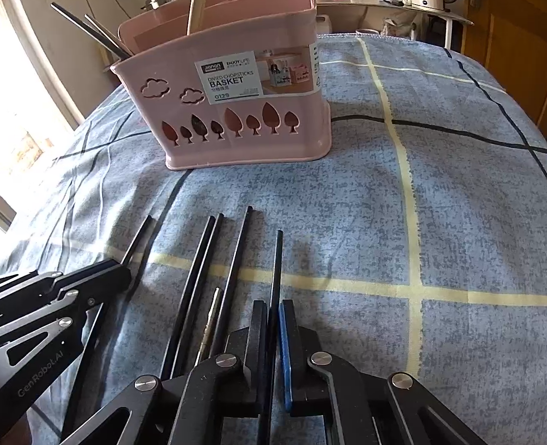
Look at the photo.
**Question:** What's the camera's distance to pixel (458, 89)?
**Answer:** approximately 0.233 m

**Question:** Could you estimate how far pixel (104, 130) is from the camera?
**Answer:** approximately 0.328 m

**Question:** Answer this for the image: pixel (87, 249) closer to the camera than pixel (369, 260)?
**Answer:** no

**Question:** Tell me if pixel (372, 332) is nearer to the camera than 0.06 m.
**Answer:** no

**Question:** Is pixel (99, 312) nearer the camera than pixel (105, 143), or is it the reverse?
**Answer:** pixel (99, 312)

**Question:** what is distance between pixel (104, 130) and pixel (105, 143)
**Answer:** approximately 0.056 m

